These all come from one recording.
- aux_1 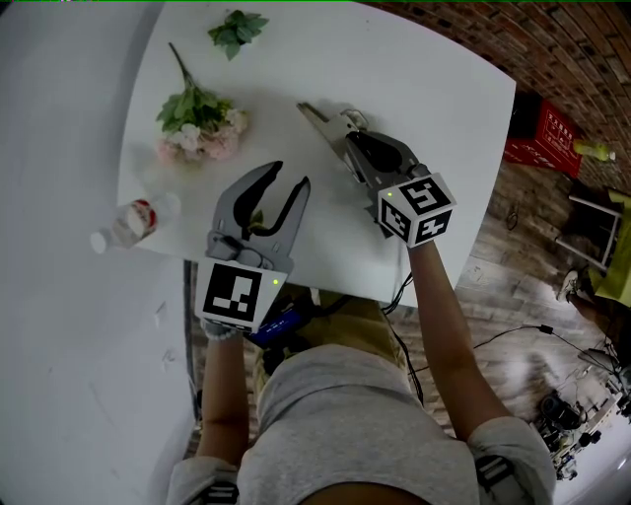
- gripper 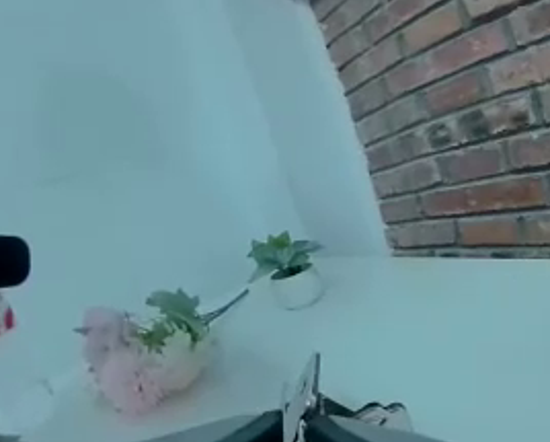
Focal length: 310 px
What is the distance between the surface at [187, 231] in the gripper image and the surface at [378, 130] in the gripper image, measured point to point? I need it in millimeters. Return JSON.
{"value_mm": 421}

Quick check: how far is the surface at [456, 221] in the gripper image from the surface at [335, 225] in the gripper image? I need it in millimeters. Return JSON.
{"value_mm": 226}

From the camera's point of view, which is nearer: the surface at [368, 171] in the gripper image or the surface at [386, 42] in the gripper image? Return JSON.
{"value": "surface at [386, 42] in the gripper image"}

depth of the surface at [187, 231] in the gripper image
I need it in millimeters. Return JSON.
{"value_mm": 607}

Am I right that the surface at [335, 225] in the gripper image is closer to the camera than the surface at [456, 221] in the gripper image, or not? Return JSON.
{"value": false}

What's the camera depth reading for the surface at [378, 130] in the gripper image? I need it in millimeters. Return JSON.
{"value_mm": 590}

